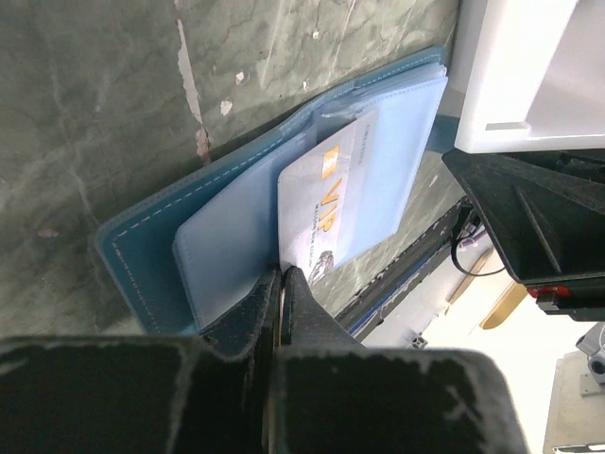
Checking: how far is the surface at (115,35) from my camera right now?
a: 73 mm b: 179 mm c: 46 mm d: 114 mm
a: 73 mm
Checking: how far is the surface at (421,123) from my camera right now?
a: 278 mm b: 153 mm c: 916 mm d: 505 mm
b: 153 mm
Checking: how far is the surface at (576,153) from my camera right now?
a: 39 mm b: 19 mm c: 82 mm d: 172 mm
d: 172 mm
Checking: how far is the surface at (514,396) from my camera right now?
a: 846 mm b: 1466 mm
a: 846 mm
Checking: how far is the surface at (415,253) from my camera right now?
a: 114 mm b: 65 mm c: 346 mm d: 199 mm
c: 346 mm
